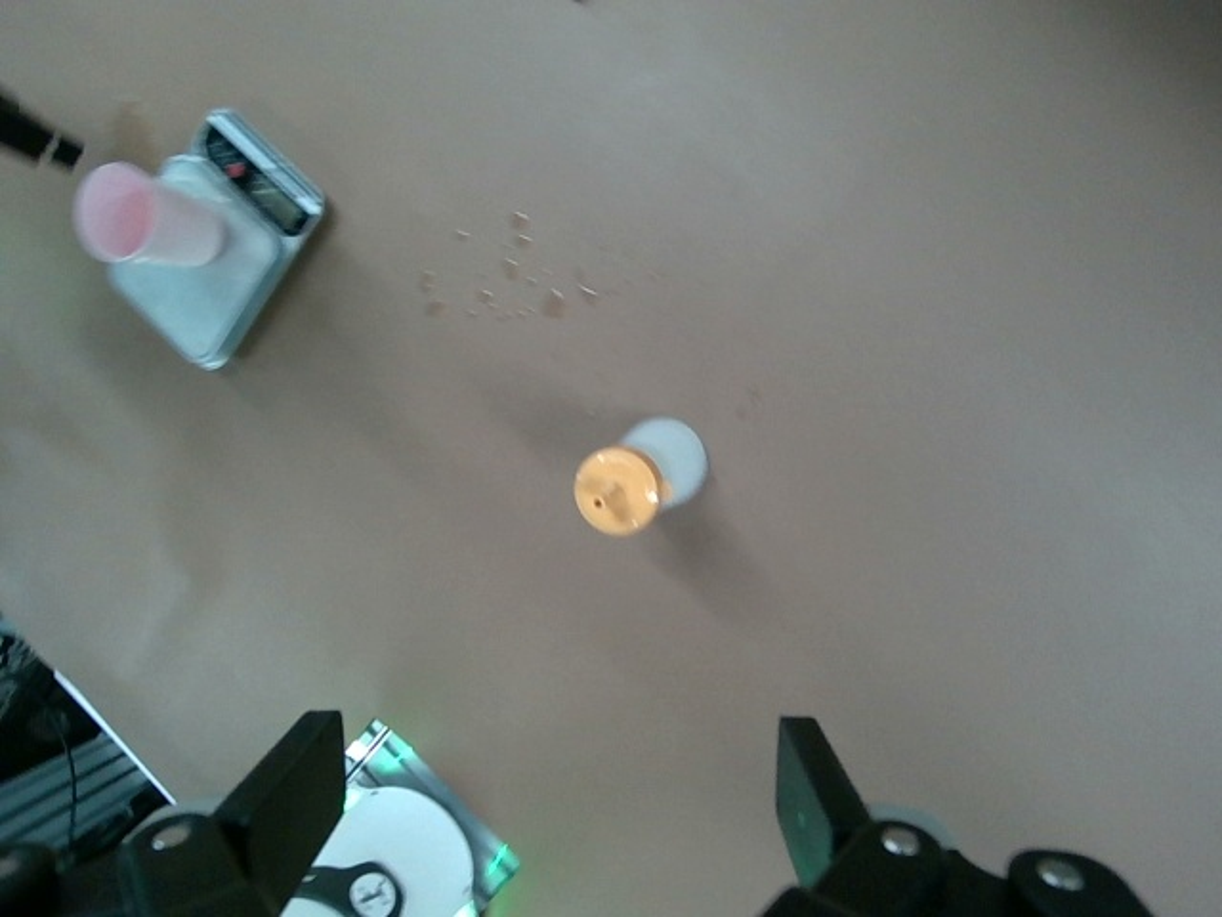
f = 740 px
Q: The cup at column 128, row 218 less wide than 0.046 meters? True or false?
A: false
